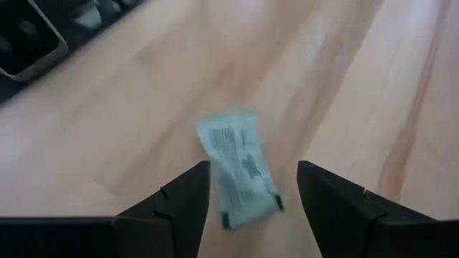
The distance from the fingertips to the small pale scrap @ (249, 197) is 0.5 inches.
